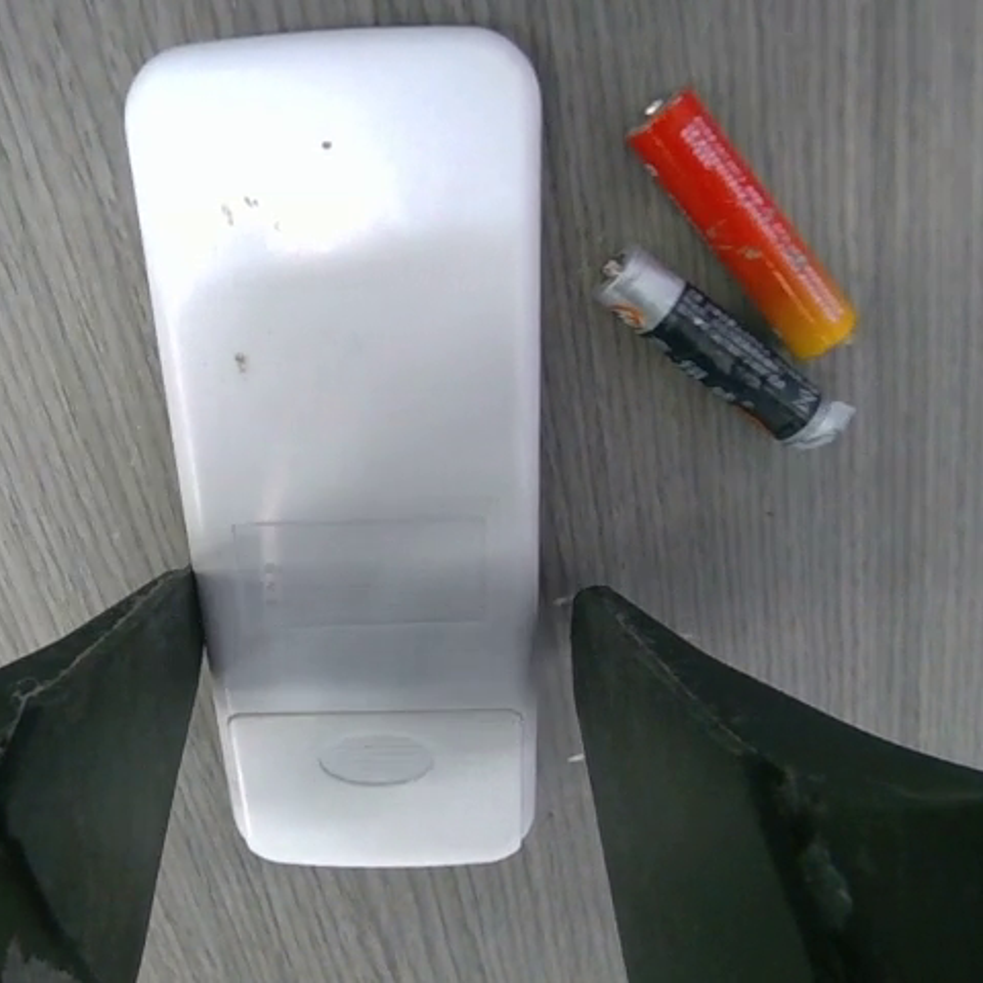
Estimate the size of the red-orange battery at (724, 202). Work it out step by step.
Actual size ≈ 4.3 cm
Edge pixels: (652, 106), (833, 347)
Size in the image = √((833 - 652)² + (347 - 106)²) = 301 px
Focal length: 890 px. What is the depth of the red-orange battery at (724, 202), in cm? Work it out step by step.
Depth = focal length · actual size / size in the image = 890 · 4.3 / 301 = 12.7 cm
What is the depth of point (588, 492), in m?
0.148
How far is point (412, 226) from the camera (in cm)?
11.6
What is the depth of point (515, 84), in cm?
11.0
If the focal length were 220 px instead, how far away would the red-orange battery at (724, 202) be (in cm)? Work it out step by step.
Depth = focal length · actual size / size in the image = 220 · 4.3 / 301 = 3.1 cm
